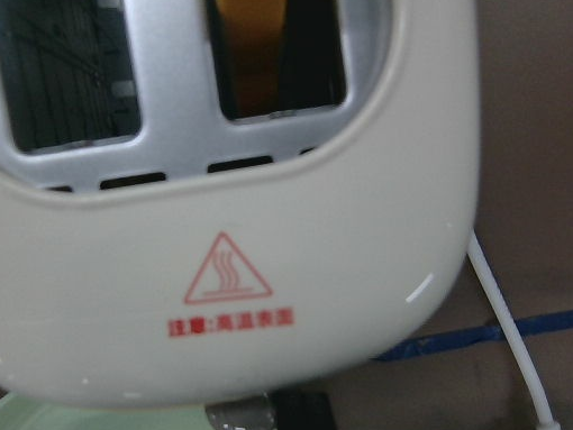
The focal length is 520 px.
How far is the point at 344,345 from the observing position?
0.109 metres

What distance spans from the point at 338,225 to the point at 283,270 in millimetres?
14

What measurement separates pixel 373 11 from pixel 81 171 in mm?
67

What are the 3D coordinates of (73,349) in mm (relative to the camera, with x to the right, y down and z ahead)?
(-44, 28, 104)

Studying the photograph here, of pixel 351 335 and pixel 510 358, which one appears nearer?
pixel 351 335

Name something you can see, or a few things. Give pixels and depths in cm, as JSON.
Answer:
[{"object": "grey knob", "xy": [239, 421], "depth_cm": 12.5}]

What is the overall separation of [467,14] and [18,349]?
0.115 meters

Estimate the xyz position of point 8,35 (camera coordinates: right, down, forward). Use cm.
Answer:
(-6.1, -4.0, 11.3)

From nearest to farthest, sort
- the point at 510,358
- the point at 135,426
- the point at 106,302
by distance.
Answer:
the point at 106,302
the point at 135,426
the point at 510,358

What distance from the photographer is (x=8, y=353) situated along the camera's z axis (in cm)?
10.4

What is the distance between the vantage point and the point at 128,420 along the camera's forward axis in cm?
25.8

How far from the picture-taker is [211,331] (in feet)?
0.343

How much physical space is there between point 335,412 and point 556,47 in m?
0.220

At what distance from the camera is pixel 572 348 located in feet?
0.925

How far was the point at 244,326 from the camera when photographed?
10.5 centimetres

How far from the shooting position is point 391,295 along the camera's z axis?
0.359ft

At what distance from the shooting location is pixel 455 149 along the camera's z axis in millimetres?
108

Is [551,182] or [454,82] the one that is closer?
[454,82]
